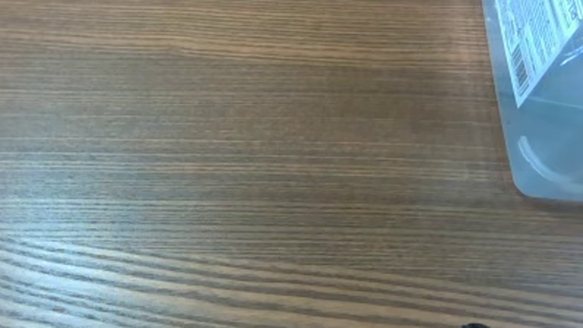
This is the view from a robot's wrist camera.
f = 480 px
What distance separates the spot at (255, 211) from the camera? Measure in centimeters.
24.0 cm
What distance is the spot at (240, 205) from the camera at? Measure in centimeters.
24.1 cm
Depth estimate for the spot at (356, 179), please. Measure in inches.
9.9 in
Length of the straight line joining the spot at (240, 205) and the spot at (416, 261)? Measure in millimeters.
89 mm
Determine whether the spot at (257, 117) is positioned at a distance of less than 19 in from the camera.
Yes
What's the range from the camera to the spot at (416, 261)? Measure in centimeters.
23.3 cm
